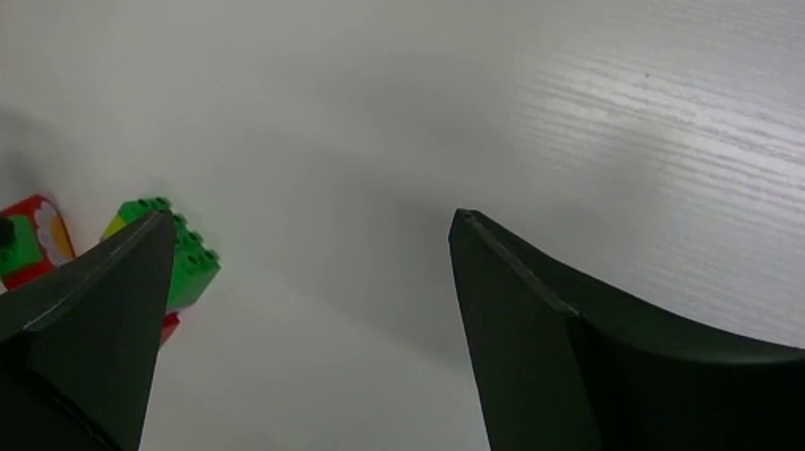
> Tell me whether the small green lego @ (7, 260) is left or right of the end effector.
Left
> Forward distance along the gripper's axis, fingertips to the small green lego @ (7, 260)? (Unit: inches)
4 in
